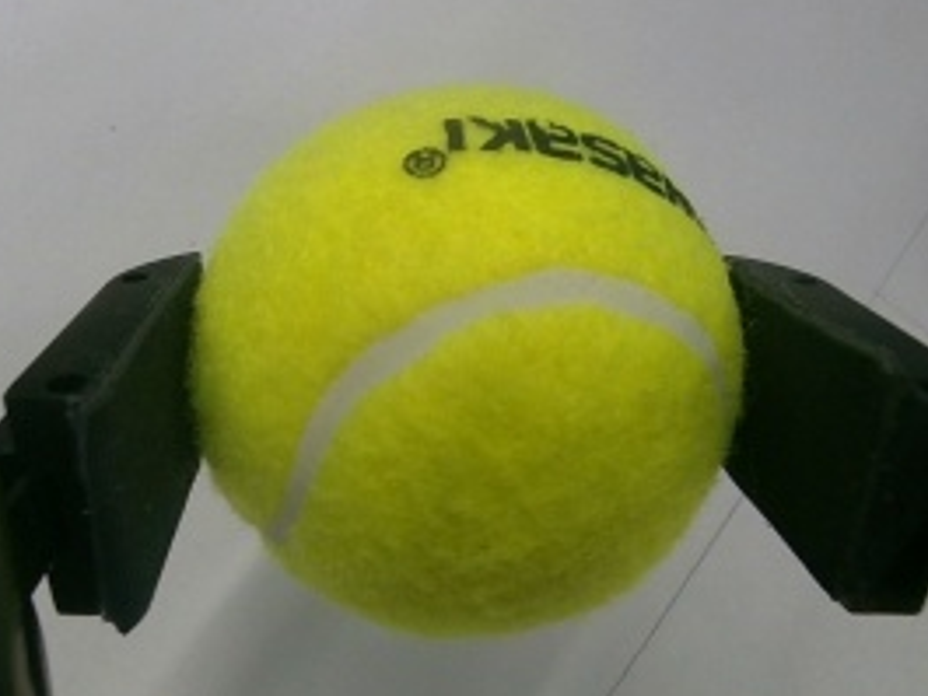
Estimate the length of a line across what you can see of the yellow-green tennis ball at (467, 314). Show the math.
Real span ≈ 5.4 cm
Edge pixels: (467, 89), (467, 631)
Span in pixels = 631 - 89 = 542 px
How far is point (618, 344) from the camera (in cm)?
6.3
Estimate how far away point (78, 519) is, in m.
0.073
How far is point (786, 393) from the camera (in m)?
0.088
